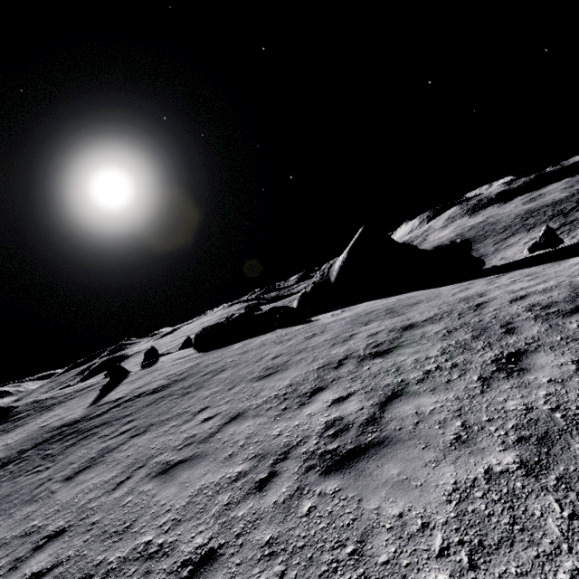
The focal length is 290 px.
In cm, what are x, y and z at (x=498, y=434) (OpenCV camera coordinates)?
(263, 183, 364)

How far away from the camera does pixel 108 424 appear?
39.1 ft

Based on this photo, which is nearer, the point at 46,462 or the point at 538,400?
the point at 538,400

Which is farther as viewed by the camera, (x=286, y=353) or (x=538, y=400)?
(x=286, y=353)

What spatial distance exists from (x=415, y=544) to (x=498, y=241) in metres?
58.9

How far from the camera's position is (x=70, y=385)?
55.1 m

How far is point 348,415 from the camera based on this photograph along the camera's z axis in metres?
5.47

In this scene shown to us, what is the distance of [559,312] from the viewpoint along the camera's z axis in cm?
622

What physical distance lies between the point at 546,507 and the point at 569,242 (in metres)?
43.3

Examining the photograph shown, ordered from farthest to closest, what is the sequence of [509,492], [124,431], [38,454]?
1. [38,454]
2. [124,431]
3. [509,492]

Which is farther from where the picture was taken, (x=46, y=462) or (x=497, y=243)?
(x=497, y=243)

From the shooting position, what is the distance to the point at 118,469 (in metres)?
7.28

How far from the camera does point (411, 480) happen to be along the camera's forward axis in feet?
11.5

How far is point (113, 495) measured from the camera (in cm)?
610

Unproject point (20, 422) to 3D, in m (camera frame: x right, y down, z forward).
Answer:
(-19.57, 9.70, 21.05)

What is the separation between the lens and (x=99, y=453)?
8.99m

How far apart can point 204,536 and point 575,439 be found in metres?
4.70

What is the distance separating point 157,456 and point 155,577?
12.5 feet

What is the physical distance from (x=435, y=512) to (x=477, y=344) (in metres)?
4.31

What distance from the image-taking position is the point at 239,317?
27688 millimetres

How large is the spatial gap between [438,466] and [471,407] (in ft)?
4.16

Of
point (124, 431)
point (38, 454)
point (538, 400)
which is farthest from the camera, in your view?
point (38, 454)

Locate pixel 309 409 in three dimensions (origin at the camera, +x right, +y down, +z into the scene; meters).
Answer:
(0.45, 2.63, 6.36)
